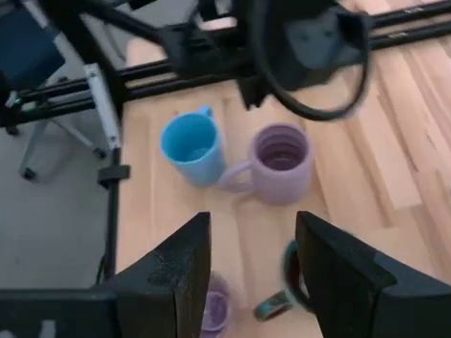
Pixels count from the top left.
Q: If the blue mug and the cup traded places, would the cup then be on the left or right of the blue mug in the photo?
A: left
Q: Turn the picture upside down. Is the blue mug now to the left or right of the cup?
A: right
